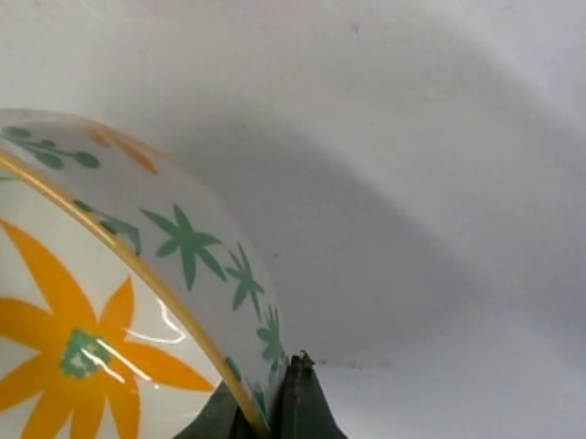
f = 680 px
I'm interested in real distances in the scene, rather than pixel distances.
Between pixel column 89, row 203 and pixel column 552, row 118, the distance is 0.112 metres.
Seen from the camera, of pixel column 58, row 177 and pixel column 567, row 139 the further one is pixel column 567, row 139.
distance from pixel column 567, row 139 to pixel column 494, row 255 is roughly 0.038 metres
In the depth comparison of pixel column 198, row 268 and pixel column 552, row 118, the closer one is pixel column 198, row 268.
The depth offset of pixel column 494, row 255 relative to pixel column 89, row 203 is 0.083 metres.
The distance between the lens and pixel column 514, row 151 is 0.172 metres.
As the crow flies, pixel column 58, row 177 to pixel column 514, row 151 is 0.113 metres.
